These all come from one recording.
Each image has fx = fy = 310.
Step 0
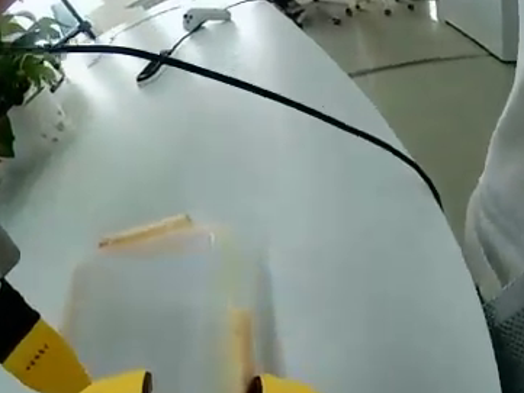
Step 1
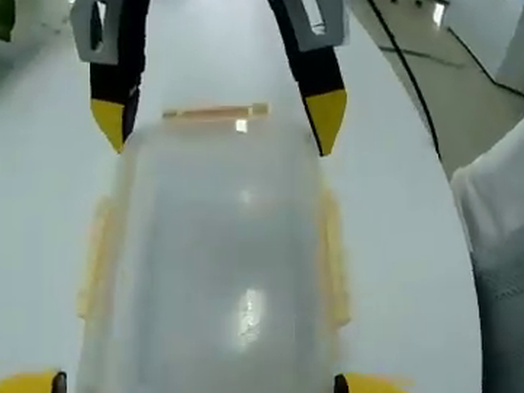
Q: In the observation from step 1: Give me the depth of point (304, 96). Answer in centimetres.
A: 14.2 centimeters or so.
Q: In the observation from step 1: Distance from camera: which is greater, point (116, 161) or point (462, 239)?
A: Probably point (116, 161).
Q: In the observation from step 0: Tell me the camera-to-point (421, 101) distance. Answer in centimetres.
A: Close to 151.3 centimeters.
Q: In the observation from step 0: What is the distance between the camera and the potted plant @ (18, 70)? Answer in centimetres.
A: It's 39.2 centimeters away.
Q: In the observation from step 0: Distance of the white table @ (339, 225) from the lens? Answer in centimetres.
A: Around 22.0 centimeters.
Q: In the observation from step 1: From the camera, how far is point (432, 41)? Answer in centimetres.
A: Looks like 187.6 centimeters.
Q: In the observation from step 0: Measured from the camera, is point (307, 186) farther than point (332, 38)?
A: nope
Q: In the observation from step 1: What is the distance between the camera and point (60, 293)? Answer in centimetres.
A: It's roughly 18.3 centimeters from the lens.
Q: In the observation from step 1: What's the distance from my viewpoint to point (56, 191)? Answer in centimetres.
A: 23.3 centimeters, roughly.
